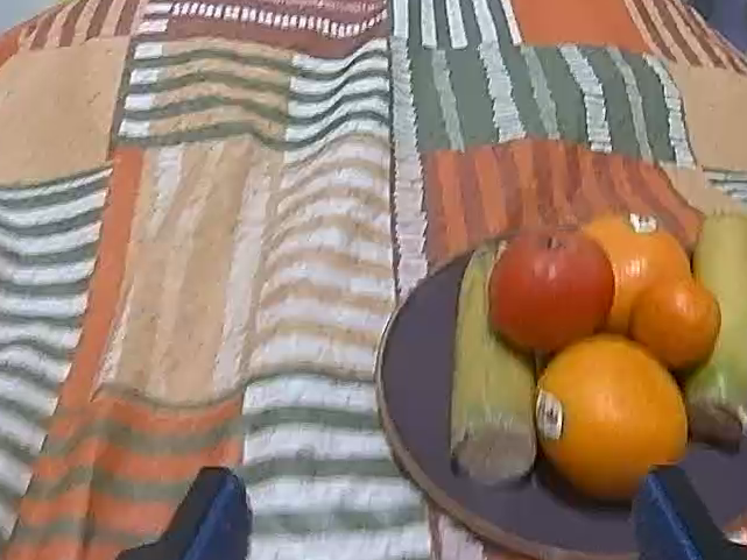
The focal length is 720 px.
- is the red tomato @ (550, 289) thinner than 0.022 meters across
Return a boolean.
- False
- How far back from the lens is the dark purple plate @ (421, 427)?
- Approx. 0.299 meters.
- i need the depth for the red tomato @ (550, 289)
- Approx. 0.270 meters.
